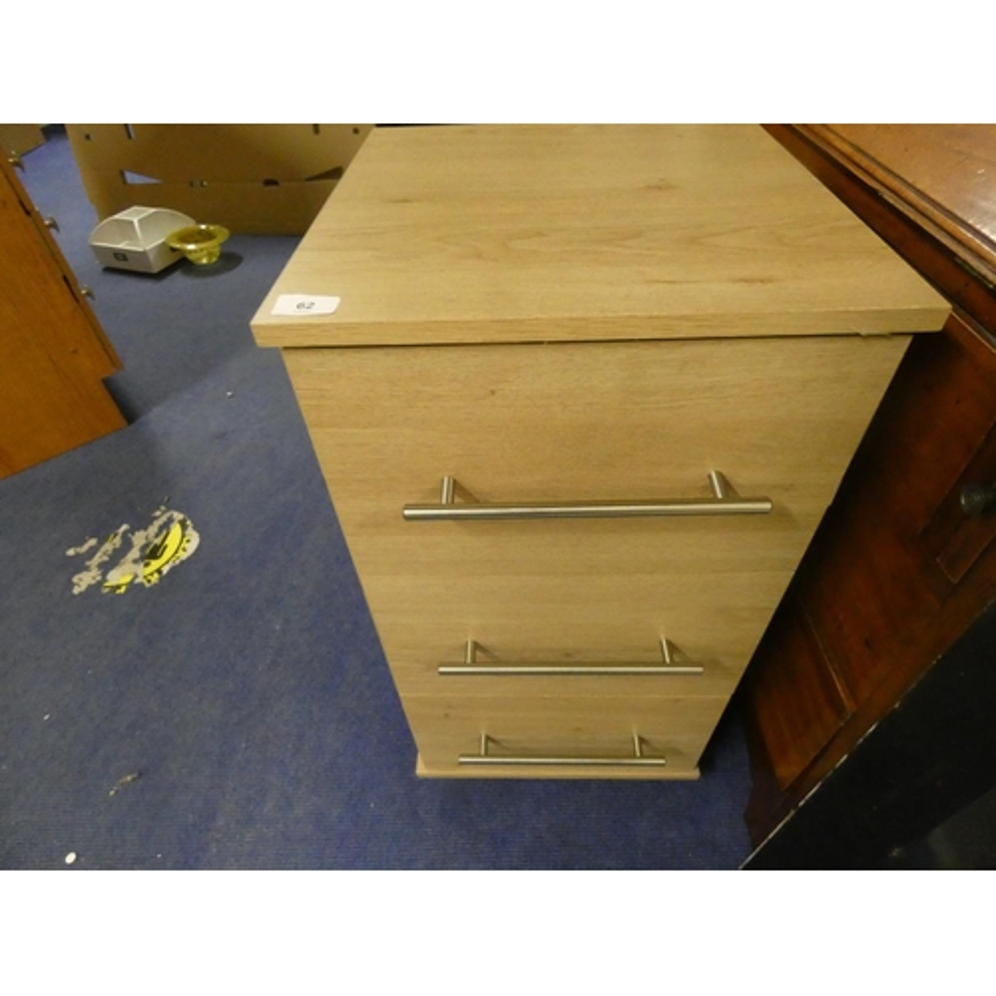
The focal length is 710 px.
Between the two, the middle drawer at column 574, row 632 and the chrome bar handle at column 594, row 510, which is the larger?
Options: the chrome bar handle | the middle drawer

the middle drawer

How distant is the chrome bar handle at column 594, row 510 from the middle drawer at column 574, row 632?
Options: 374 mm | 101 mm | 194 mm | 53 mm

194 mm

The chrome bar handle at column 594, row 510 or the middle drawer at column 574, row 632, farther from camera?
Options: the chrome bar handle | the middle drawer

the middle drawer

